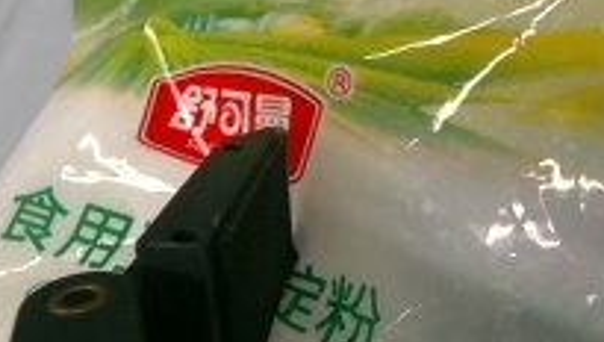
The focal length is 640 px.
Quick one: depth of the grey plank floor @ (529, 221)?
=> No grey plank floor in view, so I can't say.
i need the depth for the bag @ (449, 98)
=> The bag @ (449, 98) lies at roughly 8.0 centimeters from the camera.
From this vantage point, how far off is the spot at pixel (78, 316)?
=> The spot at pixel (78, 316) has a depth from the camera of 6.6 centimeters.
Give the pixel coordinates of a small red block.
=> I don't see the small red block anywhere in the frame.
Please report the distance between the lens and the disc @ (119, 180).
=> I can't find the disc in this picture.
